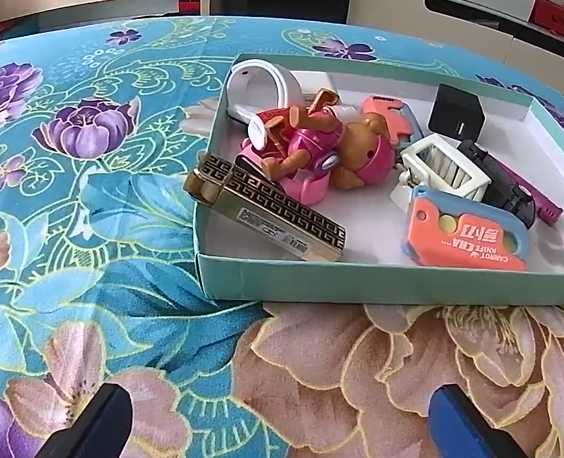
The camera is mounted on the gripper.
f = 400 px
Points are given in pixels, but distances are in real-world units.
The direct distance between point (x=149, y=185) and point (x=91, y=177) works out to 1.7 in.
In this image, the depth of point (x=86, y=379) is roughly 5.8 in.
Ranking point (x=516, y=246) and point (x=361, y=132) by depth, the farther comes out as point (x=361, y=132).
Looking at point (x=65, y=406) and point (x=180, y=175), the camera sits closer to point (x=65, y=406).
